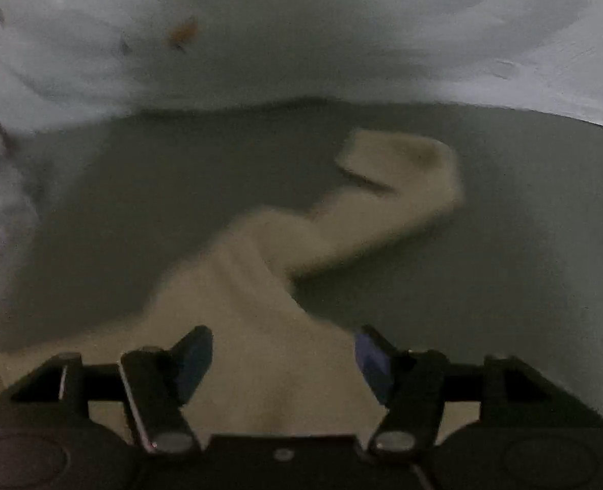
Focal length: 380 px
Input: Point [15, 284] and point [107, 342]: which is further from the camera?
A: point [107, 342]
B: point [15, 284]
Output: B
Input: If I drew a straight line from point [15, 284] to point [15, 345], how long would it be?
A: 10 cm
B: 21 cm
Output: A
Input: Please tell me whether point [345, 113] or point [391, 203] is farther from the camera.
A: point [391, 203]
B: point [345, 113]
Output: B
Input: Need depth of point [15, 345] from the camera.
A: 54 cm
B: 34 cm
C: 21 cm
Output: B
